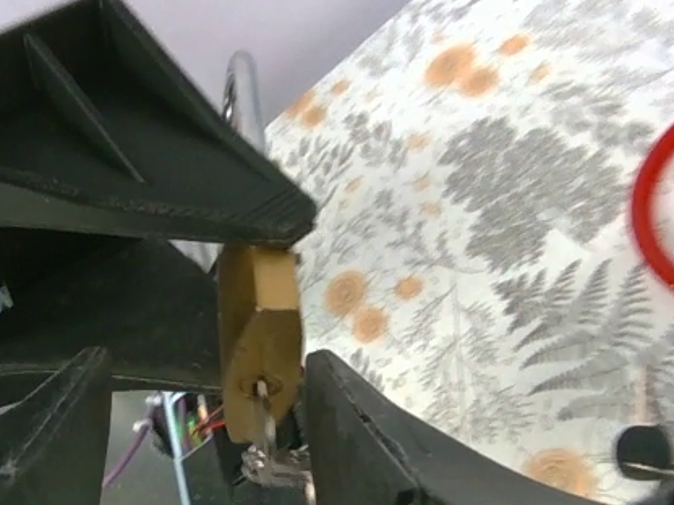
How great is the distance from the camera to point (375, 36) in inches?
28.00

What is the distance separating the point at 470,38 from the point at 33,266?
0.51 metres

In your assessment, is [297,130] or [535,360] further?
[297,130]

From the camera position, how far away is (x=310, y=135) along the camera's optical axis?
0.69 meters

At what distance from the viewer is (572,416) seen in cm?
41.6

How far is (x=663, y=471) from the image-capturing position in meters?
0.36

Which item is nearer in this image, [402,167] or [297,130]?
[402,167]

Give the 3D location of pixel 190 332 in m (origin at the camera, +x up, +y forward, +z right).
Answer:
(-0.023, 0.197, -0.042)

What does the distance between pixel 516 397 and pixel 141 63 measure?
0.34 m

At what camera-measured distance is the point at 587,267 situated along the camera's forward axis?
0.46m

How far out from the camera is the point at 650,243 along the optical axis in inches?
17.15

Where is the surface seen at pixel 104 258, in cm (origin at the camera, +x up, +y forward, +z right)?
(-0.2, 21.3, -7.4)

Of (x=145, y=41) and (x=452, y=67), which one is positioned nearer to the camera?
(x=145, y=41)

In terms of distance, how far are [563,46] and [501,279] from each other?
0.20 metres

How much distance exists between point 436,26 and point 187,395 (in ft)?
1.31

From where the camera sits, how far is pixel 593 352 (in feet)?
1.41

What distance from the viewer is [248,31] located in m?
0.72

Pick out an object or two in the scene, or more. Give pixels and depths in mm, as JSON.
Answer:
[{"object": "key", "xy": [258, 423], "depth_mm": 156}, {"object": "padlock", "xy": [260, 324], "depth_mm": 140}]
